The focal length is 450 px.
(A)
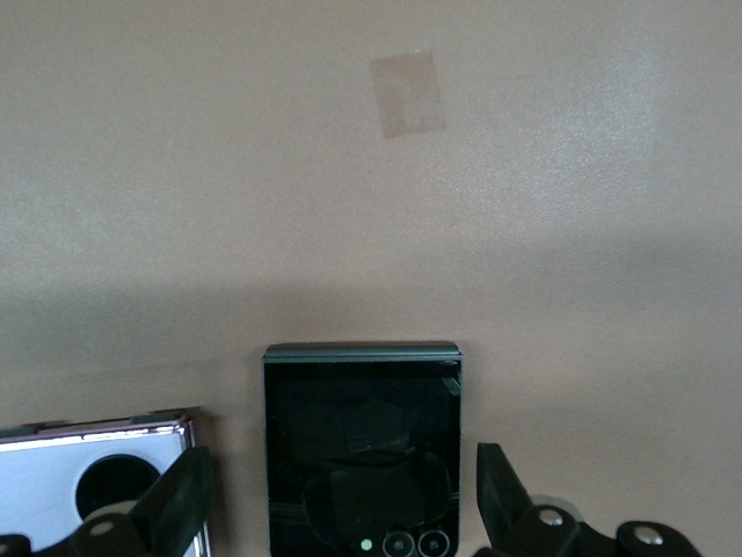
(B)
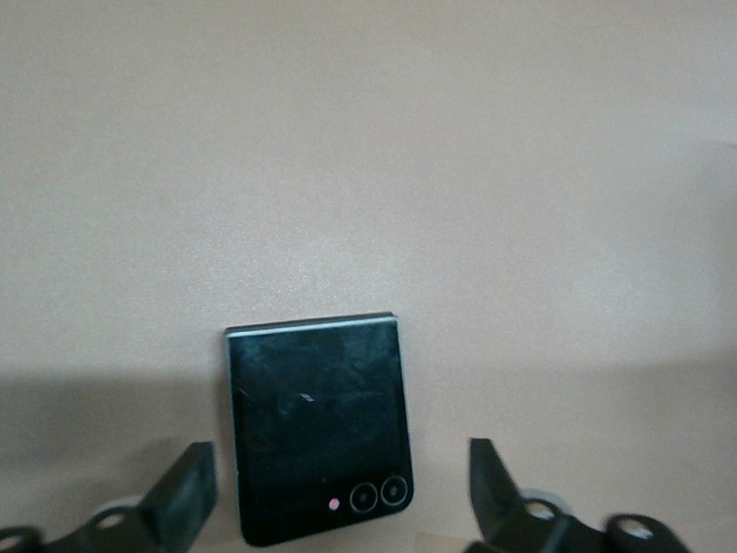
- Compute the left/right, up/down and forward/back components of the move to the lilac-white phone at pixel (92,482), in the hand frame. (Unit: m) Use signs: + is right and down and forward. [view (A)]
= -0.090, +0.008, -0.007
